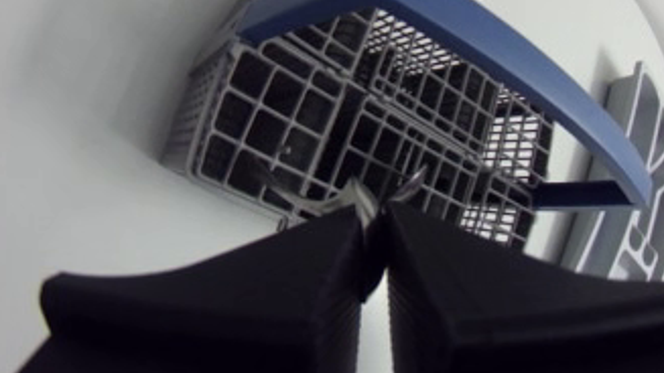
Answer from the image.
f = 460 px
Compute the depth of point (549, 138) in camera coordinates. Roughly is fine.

12 inches

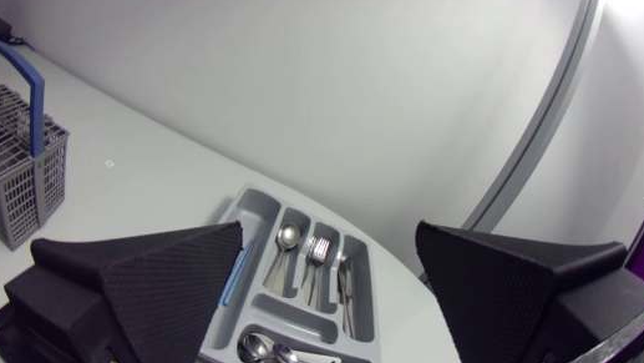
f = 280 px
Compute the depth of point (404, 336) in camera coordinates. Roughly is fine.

18 inches

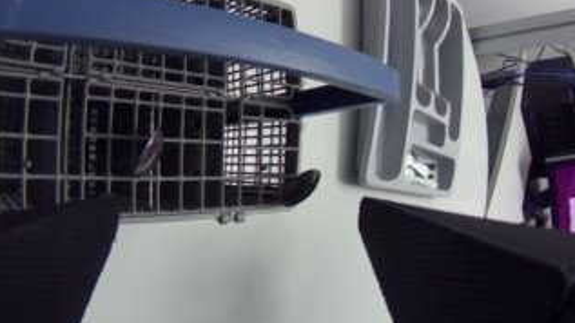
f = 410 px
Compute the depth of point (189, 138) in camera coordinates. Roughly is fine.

9 inches

